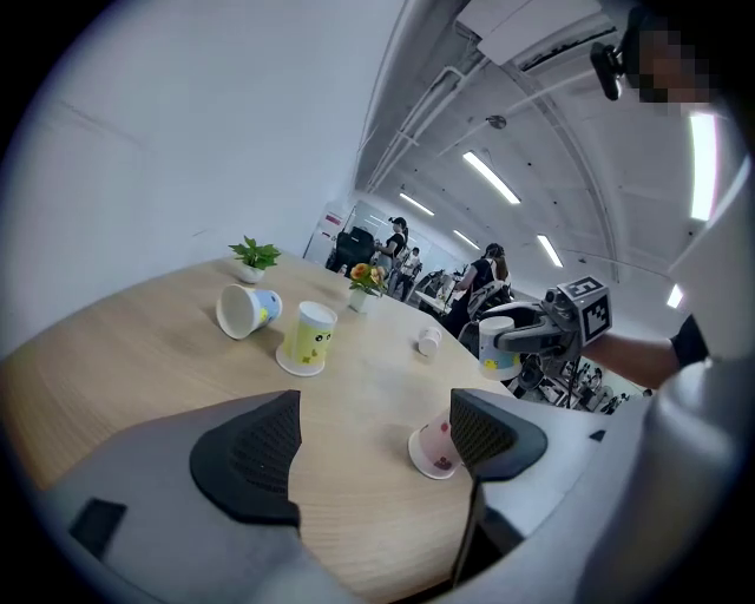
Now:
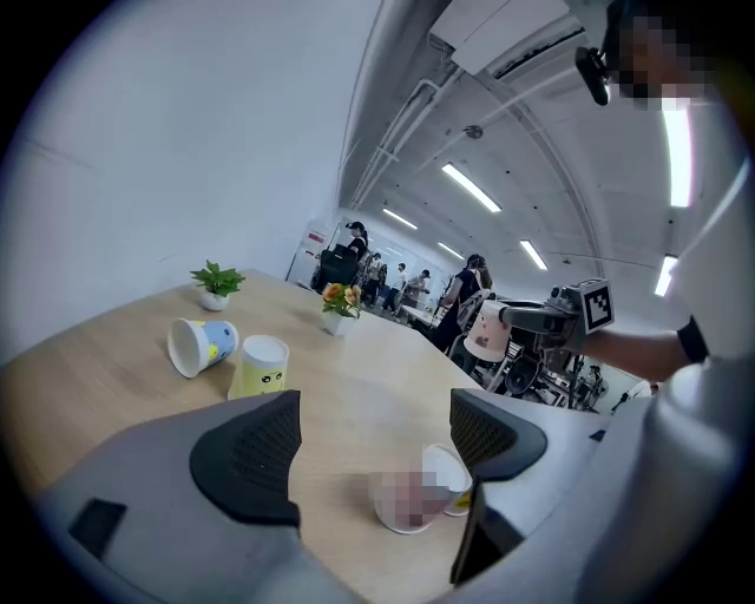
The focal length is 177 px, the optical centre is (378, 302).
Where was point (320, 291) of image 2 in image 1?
[336, 272]
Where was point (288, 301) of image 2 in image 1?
[313, 278]
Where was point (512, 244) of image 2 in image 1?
[529, 238]
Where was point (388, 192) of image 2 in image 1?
[406, 177]
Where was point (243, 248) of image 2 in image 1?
[267, 226]
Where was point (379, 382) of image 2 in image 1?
[400, 355]
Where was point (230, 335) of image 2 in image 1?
[276, 302]
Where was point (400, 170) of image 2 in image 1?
[419, 155]
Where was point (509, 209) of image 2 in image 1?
[528, 202]
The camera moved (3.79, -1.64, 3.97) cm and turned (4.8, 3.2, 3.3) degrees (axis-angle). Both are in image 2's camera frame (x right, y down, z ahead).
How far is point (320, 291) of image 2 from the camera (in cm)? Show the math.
Match in image 1: (336, 272)
Lens distortion: small
Corrected for the turn = (336, 272) rotated by (-4.8, -3.2, -3.3) degrees = (325, 289)
Disparity in x = 325 - 320 = 5 px, too small to triangulate
Depth by eye ≈ 206.1 cm
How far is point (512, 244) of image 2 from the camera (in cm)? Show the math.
Match in image 1: (529, 238)
Lens distortion: too large to triangulate
Depth by eye ≈ 431.7 cm
